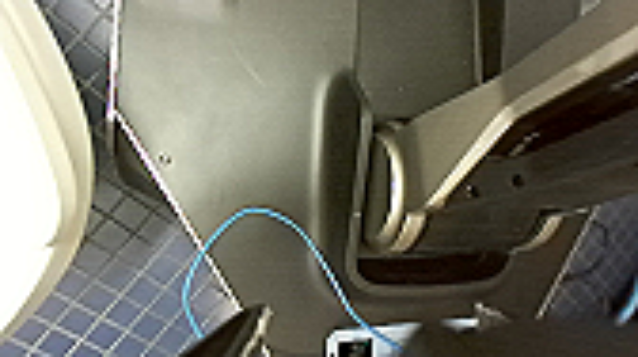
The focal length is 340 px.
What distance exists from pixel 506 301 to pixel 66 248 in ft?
1.501

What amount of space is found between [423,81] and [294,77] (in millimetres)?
182

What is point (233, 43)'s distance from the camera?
0.322 m

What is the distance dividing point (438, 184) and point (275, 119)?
0.551 feet

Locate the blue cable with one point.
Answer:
(294, 225)

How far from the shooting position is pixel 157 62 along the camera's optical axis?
30.2cm

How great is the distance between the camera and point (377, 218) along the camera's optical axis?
1.015ft

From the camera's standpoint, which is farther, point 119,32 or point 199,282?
point 199,282

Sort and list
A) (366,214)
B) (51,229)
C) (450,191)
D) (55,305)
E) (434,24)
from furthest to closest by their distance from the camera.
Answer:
(55,305), (434,24), (366,214), (450,191), (51,229)

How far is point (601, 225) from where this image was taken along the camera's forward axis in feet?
3.126

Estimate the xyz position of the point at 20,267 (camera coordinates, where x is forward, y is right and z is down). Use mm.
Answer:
(190, -165, 45)

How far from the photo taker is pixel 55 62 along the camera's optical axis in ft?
0.621

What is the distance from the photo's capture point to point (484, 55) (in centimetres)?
44.4

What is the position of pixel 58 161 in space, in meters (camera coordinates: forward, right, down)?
(0.176, -0.133, -0.014)

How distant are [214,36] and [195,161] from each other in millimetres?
118

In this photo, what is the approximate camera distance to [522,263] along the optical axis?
42.0cm

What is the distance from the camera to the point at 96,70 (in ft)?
1.748

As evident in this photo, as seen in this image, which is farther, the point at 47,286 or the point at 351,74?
the point at 351,74
